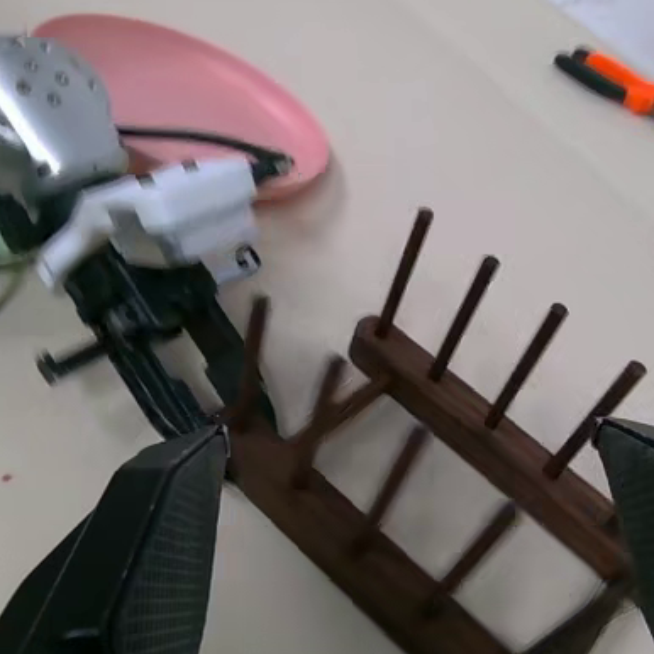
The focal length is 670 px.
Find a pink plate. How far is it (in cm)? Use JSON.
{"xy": [166, 77], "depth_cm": 46.7}
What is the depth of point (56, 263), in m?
0.263
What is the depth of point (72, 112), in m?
0.272
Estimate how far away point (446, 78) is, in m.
0.578
